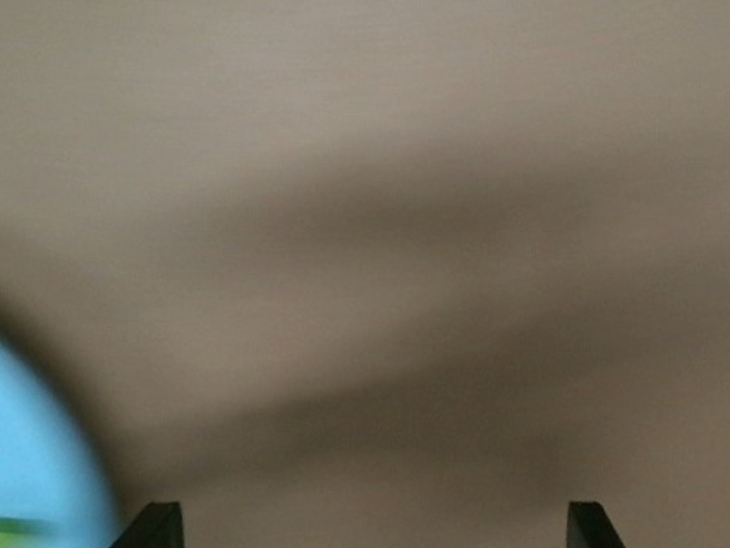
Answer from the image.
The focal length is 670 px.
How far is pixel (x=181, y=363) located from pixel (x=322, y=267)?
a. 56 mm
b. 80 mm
a

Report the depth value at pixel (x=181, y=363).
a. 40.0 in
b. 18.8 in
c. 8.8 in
c

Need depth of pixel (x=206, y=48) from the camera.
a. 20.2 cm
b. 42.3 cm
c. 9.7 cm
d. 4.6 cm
a

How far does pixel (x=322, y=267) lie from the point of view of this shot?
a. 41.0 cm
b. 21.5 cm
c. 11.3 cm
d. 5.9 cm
b

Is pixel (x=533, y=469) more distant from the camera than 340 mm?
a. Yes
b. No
b

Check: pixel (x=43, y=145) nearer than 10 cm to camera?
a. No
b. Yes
a

